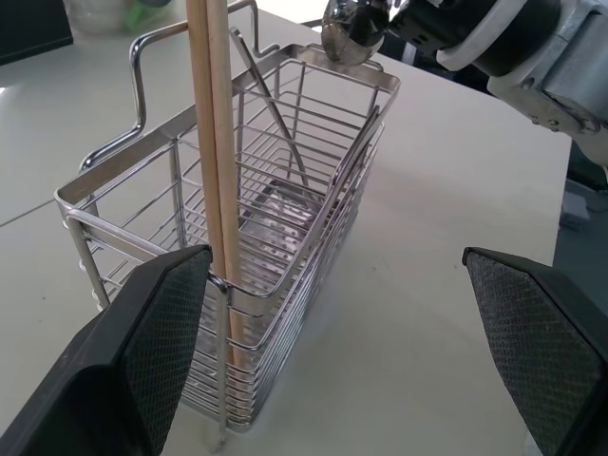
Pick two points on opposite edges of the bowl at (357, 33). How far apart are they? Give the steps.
Physical size ≈ 3.6 cm
Edges: (321, 33), (385, 33)
Apparent size = 385 - 321 = 64 px
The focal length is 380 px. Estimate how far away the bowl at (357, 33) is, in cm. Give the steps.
Depth = focal length * physical size / apparent size = 380 * 3.6 / 64 = 21.4 cm
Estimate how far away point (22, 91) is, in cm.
41.7
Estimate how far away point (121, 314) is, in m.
0.06
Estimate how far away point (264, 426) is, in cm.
21.4
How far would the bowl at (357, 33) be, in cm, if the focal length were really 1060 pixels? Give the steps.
Depth = focal length * physical size / apparent size = 1060 * 3.6 / 64 = 59.6 cm
